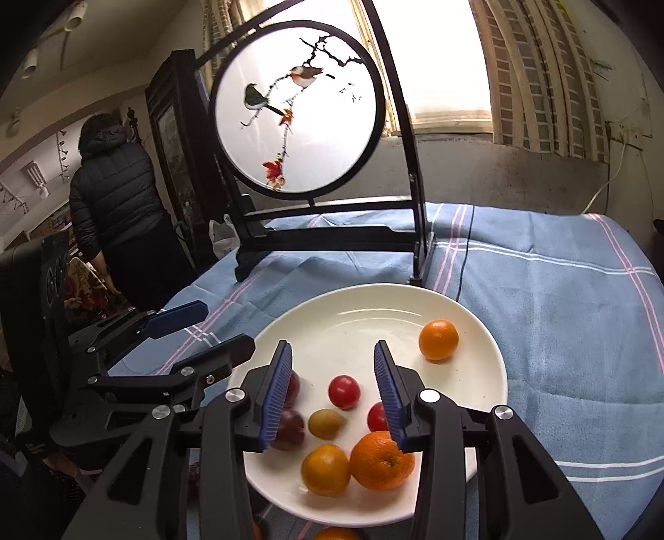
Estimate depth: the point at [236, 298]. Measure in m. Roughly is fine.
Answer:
0.42 metres
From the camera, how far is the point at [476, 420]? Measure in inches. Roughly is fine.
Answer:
3 inches
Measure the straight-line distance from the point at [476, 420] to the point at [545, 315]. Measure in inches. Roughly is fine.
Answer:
10 inches
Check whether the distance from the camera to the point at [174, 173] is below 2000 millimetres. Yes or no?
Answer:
Yes
